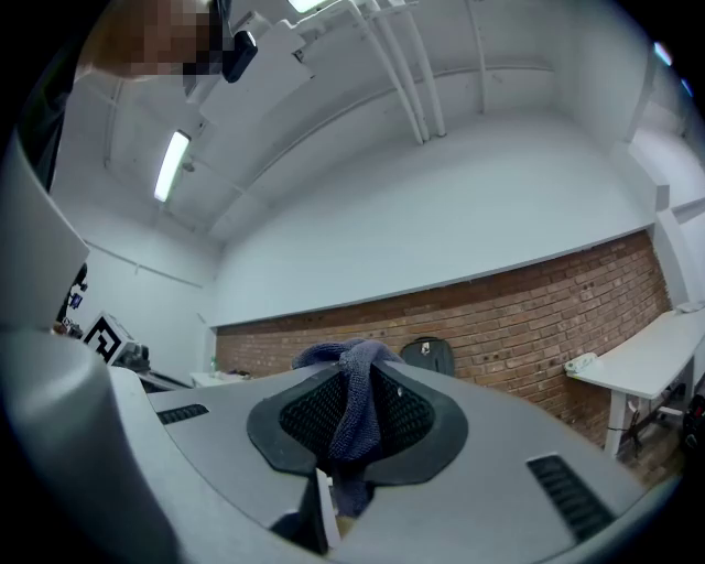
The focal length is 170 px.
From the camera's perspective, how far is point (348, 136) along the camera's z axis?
147.4cm

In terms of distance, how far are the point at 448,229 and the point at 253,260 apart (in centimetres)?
222.6

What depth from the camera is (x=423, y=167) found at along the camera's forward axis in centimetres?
116.4

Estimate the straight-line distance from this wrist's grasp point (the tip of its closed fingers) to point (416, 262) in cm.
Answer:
94.7

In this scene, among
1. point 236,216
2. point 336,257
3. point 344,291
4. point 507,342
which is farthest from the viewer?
point 236,216

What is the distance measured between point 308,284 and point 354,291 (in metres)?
0.446

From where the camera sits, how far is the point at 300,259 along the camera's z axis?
4.918ft

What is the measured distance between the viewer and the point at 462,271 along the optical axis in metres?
0.834

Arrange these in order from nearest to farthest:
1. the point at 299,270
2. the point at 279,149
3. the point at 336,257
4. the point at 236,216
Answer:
the point at 336,257 < the point at 299,270 < the point at 279,149 < the point at 236,216

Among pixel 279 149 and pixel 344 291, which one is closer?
pixel 344 291

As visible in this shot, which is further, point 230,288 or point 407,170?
point 230,288

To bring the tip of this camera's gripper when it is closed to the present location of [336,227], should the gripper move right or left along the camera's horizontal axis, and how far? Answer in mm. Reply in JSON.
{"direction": "left", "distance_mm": 200}

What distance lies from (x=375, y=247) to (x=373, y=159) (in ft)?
3.433

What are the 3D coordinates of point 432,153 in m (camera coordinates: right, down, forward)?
(0.616, -1.089, 1.165)

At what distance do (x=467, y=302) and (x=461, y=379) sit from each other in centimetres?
44.8

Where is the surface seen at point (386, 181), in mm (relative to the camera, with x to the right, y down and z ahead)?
(218, -849, 1297)

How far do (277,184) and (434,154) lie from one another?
1.968 m

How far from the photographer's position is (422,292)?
1.040 m

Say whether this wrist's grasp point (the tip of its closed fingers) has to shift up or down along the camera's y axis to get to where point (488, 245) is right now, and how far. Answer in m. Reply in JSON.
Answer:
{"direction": "up", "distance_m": 0.252}

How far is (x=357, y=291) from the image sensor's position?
3.639ft

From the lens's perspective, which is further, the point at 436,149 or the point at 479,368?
the point at 436,149

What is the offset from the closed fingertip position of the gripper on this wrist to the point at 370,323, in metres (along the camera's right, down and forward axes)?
(0.078, 0.248, 1.038)

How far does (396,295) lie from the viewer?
3.669 ft

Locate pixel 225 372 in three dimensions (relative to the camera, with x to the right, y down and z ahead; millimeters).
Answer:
(-2034, 1394, 1911)

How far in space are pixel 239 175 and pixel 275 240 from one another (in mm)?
1219

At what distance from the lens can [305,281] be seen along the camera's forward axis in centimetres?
137.5

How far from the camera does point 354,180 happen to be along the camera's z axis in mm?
1491
